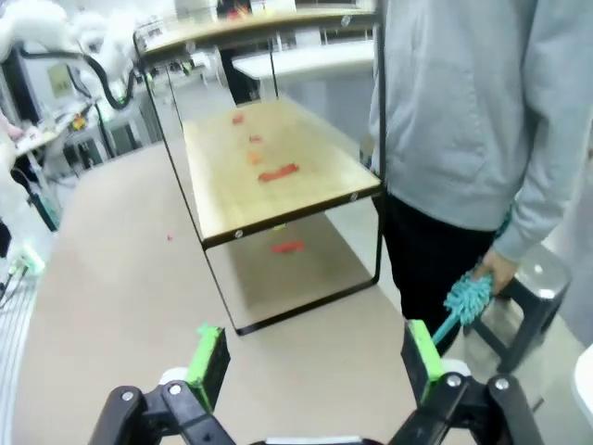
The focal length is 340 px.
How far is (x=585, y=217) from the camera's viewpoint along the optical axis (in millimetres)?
1630

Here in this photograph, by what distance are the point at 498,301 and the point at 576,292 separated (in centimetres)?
57.8

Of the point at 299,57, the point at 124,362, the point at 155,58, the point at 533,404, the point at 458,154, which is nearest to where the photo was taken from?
the point at 155,58

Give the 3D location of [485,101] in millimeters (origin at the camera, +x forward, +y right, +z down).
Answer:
(415, 283, -191)

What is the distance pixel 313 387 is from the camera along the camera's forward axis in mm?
349

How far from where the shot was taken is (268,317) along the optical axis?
0.437m

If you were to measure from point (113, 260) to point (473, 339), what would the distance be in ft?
4.273

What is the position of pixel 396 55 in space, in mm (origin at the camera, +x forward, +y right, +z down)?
(516, 177, -309)

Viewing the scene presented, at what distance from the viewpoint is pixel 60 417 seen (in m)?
0.323

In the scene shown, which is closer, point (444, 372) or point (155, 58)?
point (444, 372)

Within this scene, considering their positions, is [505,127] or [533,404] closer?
[505,127]

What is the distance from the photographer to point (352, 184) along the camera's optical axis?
36.5 cm

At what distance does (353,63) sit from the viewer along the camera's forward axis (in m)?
1.703

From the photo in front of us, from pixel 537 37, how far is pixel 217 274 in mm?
589

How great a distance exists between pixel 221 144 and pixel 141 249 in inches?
10.30

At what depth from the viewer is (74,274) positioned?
55.4 centimetres

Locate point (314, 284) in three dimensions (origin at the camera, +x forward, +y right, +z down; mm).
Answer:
(472, 27, 77)

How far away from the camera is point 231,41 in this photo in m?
0.224

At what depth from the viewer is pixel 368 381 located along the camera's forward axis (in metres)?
0.346

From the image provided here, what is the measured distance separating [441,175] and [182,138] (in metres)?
0.797

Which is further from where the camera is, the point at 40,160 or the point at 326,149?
the point at 40,160

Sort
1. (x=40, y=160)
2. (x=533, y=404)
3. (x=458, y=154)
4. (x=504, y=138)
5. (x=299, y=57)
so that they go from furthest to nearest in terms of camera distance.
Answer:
(x=40, y=160) > (x=299, y=57) > (x=533, y=404) > (x=458, y=154) > (x=504, y=138)

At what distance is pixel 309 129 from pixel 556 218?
1.401 ft
